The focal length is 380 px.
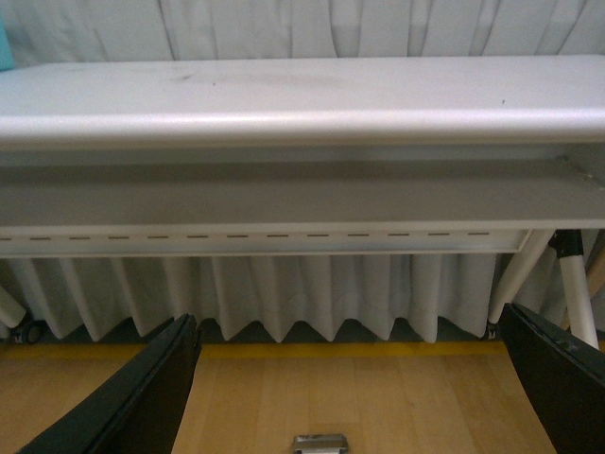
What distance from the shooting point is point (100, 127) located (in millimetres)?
327

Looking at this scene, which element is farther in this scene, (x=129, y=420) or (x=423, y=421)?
(x=423, y=421)

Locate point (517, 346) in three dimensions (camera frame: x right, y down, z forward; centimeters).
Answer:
(5.3, 2.8, 9.1)

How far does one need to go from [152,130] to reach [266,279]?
58.9 centimetres

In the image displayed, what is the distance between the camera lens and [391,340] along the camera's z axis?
2.968ft

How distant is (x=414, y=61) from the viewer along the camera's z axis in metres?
0.606

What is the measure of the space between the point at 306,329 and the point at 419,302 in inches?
10.91

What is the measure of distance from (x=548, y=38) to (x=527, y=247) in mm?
380

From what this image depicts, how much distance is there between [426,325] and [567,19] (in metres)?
0.638

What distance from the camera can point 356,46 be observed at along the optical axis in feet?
2.063

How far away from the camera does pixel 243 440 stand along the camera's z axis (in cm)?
76.4

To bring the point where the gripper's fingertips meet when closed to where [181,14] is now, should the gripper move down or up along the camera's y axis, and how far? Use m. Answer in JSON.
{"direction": "up", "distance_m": 0.365}

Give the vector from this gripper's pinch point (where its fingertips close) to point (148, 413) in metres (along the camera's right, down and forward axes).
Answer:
(-0.039, 0.015, -0.024)

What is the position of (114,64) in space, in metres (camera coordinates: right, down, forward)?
(-0.318, -0.282, 0.630)

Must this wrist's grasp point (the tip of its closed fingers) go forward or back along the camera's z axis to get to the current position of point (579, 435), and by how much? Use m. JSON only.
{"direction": "back", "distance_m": 0.027}

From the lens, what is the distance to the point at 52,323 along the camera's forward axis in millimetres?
897

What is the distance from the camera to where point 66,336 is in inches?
36.07

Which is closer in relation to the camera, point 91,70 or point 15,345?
point 91,70

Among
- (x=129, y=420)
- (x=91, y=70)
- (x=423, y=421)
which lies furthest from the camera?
(x=423, y=421)

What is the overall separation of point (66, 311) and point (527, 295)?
1.118 meters

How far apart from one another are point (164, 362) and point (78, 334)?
100.7 centimetres

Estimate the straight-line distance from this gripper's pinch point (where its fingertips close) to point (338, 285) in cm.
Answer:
80.6

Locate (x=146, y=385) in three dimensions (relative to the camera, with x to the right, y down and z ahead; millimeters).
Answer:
(-31, 31, 75)

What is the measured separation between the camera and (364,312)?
0.885 meters

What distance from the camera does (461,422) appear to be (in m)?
0.776

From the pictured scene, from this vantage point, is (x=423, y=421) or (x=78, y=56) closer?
(x=78, y=56)

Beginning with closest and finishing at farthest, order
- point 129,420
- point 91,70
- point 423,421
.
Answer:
point 129,420
point 91,70
point 423,421
